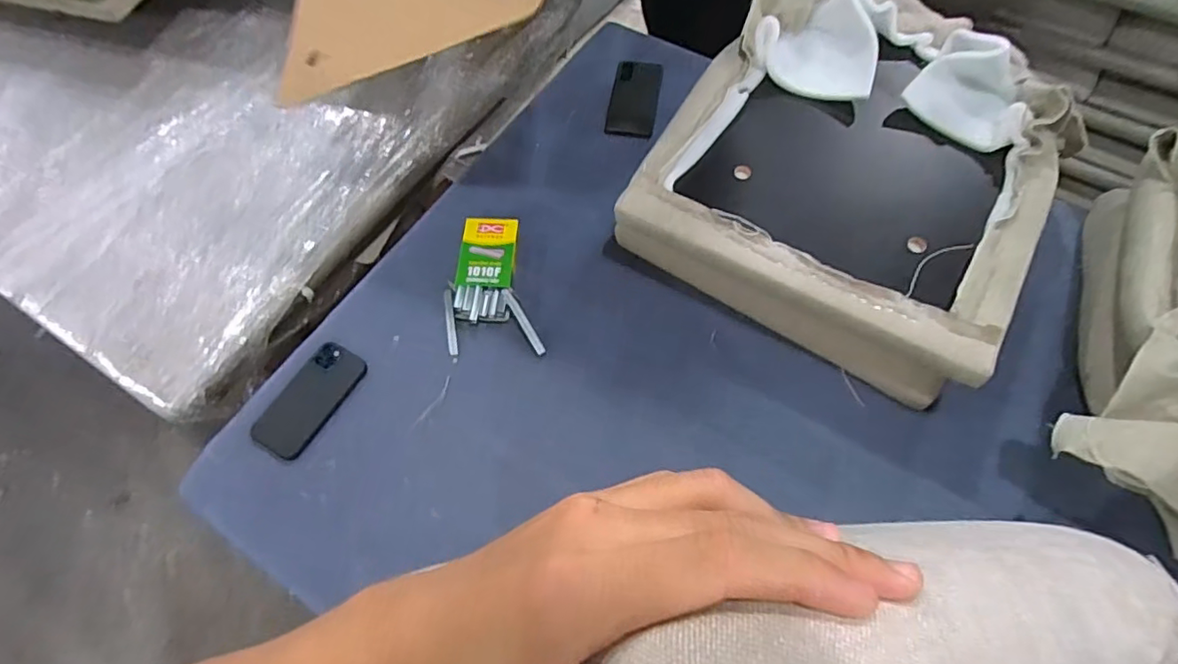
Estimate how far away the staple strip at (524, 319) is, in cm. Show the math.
Edges: (504, 289), (543, 355)
Real size parallel to the image plane ≈ 10.2 cm
Apparent size = sqrt((543 - 504)^2 + (355 - 289)^2) = 77 px
Focal length ≈ 580 px
Distance from the camera = focal length * real size / apparent size = 580 * 10.2 / 77 = 76.8 cm
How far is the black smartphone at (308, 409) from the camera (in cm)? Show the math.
Edges: (352, 351), (268, 452)
Real size parallel to the image plane ≈ 16.6 cm
Apparent size = sqrt((352 - 268)^2 + (452 - 351)^2) = 131 px
Distance from the camera = focal length * real size / apparent size = 580 * 16.6 / 131 = 73.5 cm
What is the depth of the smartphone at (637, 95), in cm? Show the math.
Edges: (640, 62), (628, 137)
Real size parallel to the image plane ≈ 12.5 cm
Apparent size = sqrt((640 - 628)^2 + (137 - 62)^2) = 76 px
Distance from the camera = focal length * real size / apparent size = 580 * 12.5 / 76 = 95.4 cm
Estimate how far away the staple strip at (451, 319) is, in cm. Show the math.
Edges: (446, 289), (454, 357)
Real size parallel to the image plane ≈ 9.1 cm
Apparent size = sqrt((454 - 446)^2 + (357 - 289)^2) = 68 px
Distance from the camera = focal length * real size / apparent size = 580 * 9.1 / 68 = 77.6 cm
